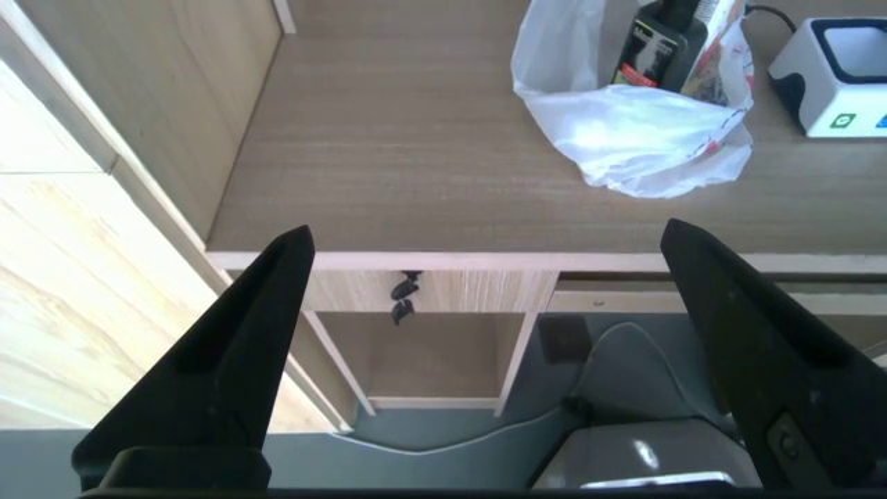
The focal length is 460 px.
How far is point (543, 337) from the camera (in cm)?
108.9
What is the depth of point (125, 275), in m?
0.399
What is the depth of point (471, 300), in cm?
48.5
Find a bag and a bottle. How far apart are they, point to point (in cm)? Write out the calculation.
Bag: pixel (654, 143), depth ~ 37.8 cm
Bottle: pixel (667, 33), depth ~ 40.0 cm
Difference in the image plane ~ 10.5 cm
Depth difference = 40.0 - 37.8 = 2.2 cm
Distance = sqrt(difference in the image plane**2 + depth difference**2) = sqrt(10.5**2 + 2.2**2) = 10.7 cm
